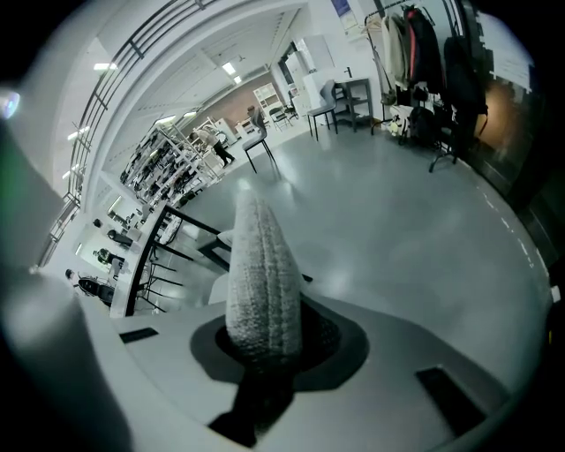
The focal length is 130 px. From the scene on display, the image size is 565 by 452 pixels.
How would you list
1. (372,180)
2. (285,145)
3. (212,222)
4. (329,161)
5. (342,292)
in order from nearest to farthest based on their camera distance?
1. (342,292)
2. (372,180)
3. (329,161)
4. (212,222)
5. (285,145)

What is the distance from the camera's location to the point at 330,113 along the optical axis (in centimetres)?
186.1

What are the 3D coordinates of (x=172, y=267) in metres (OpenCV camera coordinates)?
(-1.608, 0.602, 1.555)

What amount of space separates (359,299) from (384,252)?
0.323 m

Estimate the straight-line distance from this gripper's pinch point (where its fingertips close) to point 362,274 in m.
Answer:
0.774

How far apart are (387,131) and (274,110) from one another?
409.0 centimetres

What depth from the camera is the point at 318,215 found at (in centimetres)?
105.1

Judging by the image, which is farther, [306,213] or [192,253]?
[192,253]

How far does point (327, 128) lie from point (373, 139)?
1.019m

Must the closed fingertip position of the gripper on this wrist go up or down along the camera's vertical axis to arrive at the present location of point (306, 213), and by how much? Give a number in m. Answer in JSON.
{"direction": "up", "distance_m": 0.165}

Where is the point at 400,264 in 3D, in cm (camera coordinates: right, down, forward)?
(67.5, 22.0, 60.9)

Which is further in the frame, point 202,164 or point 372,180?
point 202,164

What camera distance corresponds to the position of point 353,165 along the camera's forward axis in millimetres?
1202

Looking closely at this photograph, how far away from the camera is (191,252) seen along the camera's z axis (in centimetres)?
152.6

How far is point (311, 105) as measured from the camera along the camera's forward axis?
2234 mm

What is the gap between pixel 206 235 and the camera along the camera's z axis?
62.25 inches

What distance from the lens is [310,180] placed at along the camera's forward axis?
4.392 feet

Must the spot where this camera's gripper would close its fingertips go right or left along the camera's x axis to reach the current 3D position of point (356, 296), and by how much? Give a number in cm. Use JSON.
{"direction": "right", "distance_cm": 40.9}

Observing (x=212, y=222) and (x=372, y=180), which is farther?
(x=212, y=222)

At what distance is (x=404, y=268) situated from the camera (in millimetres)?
584

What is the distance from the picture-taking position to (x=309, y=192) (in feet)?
4.068

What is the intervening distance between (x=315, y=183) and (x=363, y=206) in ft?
1.772

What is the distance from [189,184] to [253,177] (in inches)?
69.29

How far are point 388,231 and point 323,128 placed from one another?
2232mm

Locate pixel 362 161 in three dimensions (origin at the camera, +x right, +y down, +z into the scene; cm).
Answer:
(81.6, -67.8, 118.3)

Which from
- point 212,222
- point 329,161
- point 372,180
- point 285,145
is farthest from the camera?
point 285,145

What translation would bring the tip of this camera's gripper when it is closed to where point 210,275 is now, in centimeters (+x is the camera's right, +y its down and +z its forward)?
(-70.6, 43.0, 105.5)
